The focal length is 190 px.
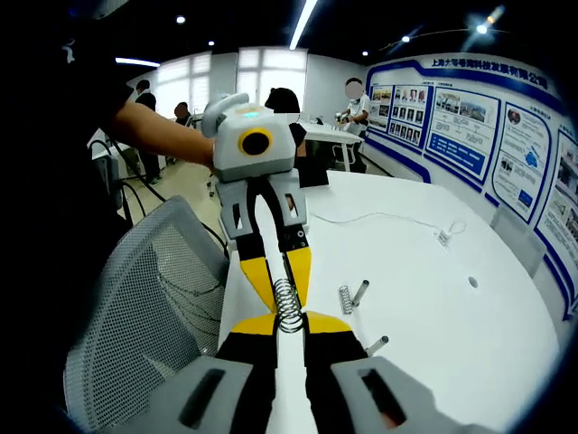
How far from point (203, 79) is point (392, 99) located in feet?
13.810

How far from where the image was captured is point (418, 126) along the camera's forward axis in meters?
2.241

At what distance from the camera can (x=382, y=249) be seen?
0.420m

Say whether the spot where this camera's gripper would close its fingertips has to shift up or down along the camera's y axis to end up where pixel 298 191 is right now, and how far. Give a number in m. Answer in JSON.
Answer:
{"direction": "up", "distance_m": 0.093}

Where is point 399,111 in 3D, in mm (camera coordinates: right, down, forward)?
(1959, -2052, 2624)

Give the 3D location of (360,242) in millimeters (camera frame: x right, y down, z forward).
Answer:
(165, 45, 437)

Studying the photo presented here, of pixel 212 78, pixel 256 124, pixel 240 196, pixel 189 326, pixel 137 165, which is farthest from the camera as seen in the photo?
pixel 212 78

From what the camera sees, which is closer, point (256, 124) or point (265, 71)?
point (256, 124)

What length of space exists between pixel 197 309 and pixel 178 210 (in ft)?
0.552

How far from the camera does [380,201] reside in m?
0.632

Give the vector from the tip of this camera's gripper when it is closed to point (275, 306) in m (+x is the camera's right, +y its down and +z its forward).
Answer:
(-0.017, 0.003, 0.016)

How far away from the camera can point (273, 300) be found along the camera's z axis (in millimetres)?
145

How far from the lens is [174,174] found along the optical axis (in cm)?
285.8

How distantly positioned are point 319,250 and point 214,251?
8.53 inches

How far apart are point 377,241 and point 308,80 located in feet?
15.092

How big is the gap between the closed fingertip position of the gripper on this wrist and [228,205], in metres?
0.109

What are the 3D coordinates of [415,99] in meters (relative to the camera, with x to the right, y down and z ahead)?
(2.018, -2.042, 2.110)

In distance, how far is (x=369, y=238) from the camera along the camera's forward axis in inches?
17.78

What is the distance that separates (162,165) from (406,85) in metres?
4.809

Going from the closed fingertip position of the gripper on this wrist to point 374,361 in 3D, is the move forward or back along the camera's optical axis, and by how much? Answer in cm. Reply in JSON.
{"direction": "back", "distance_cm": 7.5}

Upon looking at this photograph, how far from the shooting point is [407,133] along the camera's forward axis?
2.558 meters

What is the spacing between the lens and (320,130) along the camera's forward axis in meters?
2.172

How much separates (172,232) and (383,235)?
1.565ft

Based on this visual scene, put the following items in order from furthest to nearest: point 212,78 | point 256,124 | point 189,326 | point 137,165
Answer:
1. point 212,78
2. point 137,165
3. point 189,326
4. point 256,124

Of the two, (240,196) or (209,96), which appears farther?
(209,96)

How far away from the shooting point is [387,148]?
3243mm

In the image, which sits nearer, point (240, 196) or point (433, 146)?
point (240, 196)
